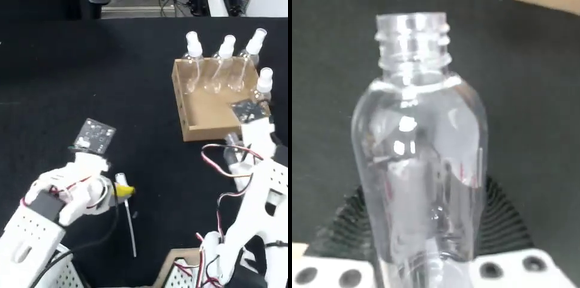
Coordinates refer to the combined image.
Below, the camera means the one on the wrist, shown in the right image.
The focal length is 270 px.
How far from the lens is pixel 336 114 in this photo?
0.554 ft

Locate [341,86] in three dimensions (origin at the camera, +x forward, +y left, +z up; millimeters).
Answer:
(165, 56, 34)

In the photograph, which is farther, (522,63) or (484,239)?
(522,63)

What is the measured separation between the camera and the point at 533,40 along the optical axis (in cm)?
16.5

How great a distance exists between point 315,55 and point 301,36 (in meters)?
0.011

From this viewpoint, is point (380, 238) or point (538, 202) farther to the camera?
point (538, 202)

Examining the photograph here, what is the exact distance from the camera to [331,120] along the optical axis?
0.170 meters

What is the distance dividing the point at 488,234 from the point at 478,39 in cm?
11.8

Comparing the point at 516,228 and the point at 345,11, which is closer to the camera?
the point at 516,228

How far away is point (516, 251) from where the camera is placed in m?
0.084

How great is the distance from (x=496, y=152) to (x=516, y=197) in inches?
1.49

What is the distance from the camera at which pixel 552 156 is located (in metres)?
0.188

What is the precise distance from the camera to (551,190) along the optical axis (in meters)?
0.194

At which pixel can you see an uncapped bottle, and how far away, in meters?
(418, 151), 0.094 meters

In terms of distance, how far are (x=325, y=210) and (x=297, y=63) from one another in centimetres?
9.4

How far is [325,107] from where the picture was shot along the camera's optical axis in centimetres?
16.7

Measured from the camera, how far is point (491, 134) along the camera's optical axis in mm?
180

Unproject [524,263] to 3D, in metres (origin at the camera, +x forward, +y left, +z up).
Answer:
(0.078, -0.026, -0.035)
